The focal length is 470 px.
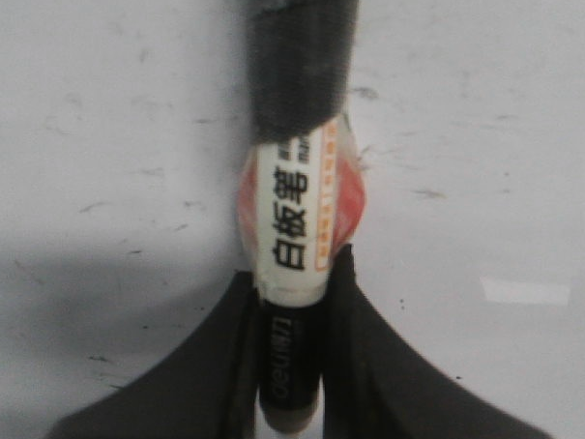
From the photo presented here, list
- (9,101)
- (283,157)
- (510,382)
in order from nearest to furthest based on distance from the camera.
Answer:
(283,157), (9,101), (510,382)

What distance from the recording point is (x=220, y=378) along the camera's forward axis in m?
0.073

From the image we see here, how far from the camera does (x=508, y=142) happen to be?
0.362 ft

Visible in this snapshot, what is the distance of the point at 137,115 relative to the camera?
0.373ft

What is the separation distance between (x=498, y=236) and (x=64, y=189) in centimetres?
11.3

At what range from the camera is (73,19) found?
0.342 feet

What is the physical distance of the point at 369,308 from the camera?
102 millimetres

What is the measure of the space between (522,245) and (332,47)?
0.246 feet

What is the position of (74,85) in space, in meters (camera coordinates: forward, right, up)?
(0.111, -0.051, 0.031)

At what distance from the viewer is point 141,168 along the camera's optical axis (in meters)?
0.120

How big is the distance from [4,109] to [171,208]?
0.150 ft

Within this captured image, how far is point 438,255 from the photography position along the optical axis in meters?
0.126

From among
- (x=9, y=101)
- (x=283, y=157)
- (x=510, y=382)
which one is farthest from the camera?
(x=510, y=382)

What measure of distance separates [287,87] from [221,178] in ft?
0.134

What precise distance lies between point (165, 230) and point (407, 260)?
2.58 inches

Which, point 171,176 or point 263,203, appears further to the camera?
point 171,176

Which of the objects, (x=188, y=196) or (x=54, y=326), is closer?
(x=188, y=196)

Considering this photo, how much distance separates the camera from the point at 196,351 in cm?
8.2

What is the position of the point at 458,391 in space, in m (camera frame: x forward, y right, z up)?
(0.073, 0.025, -0.026)

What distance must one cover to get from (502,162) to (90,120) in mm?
99

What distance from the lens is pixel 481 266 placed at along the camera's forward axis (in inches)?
4.99

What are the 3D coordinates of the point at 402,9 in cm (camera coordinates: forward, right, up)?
(9.9, 2.3, 4.4)

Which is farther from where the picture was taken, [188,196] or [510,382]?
[510,382]
